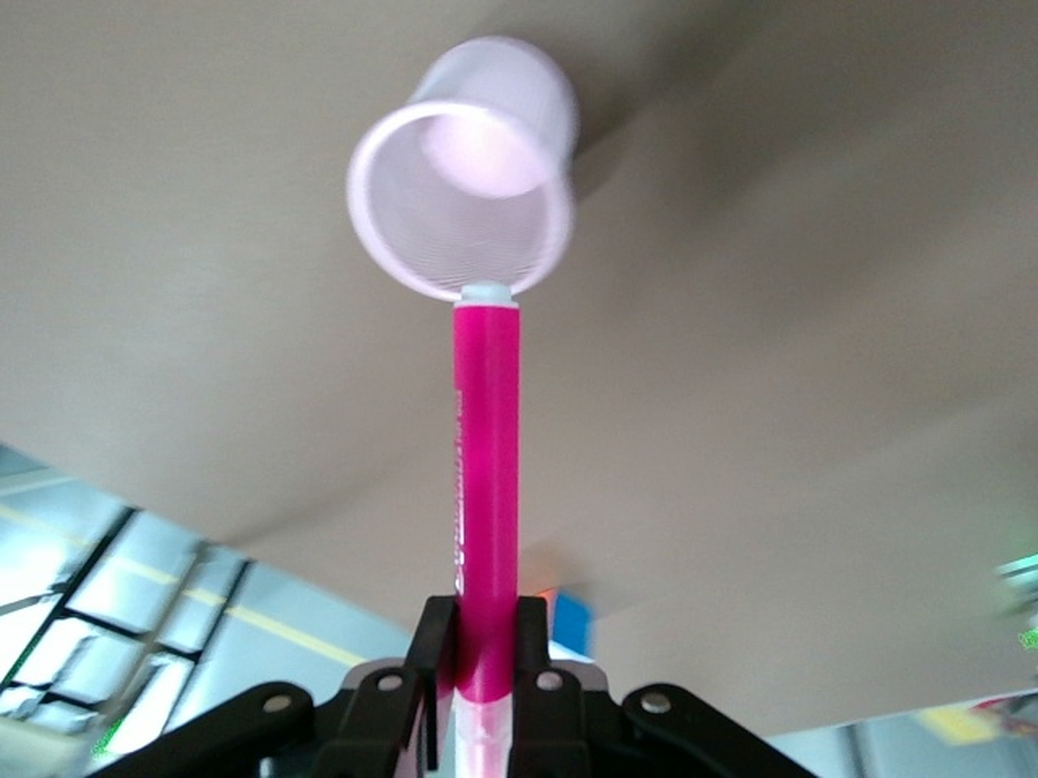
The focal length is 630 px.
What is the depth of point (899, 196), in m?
0.326
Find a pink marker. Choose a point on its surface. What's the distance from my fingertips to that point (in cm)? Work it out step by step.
Where the fingertips would meet: at (484, 633), depth ≈ 16.4 cm
Pink marker: at (487, 470), depth ≈ 14.1 cm
Forward = object depth - fingertip depth = 14.1 - 16.4 = -2.3 cm
Right of the fingertips ≈ 0.2 cm
Down from the fingertips ≈ -4.5 cm
Distance = √(forward² + right² + down²) = √((-2.3)² + 0.2² + (-4.5)²) = 5.1 cm
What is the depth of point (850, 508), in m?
0.503
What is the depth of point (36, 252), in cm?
41.4
